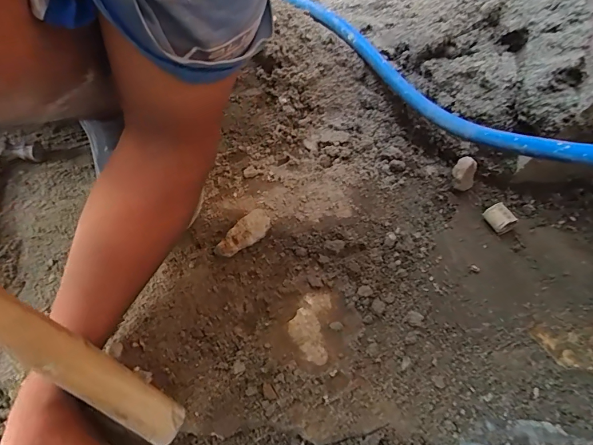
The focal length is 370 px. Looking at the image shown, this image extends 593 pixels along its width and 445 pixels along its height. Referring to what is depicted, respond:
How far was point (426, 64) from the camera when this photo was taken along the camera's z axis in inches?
17.83

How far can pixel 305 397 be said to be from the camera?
1.186 feet

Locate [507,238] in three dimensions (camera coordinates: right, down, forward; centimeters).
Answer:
(25.3, 1.9, 44.8)

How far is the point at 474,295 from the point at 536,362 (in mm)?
87

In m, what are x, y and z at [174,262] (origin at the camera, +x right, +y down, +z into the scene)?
(-0.137, 0.045, 0.418)

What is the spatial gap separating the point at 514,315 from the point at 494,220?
4.39 inches

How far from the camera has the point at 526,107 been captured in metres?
0.392

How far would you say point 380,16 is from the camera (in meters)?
0.502

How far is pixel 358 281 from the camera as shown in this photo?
41.6 cm

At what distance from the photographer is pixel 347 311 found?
1.323 ft

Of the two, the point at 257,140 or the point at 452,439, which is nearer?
the point at 452,439

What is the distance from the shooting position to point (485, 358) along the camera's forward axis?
38.9 cm

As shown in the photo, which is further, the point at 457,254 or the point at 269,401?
the point at 457,254

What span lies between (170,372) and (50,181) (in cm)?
27.9

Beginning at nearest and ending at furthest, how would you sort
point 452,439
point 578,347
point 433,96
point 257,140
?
point 452,439 → point 578,347 → point 433,96 → point 257,140

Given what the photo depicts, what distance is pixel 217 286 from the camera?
0.411 metres

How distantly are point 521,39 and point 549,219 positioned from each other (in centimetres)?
21.6

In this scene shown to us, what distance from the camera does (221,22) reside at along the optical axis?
209 mm

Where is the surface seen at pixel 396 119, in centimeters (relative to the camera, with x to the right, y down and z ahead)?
(13.4, -13.9, 50.3)

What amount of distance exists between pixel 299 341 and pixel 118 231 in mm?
207

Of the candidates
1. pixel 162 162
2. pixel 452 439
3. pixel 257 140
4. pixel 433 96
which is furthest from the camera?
pixel 257 140

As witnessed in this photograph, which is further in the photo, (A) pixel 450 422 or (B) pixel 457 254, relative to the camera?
(B) pixel 457 254

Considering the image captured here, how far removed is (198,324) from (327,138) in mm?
289
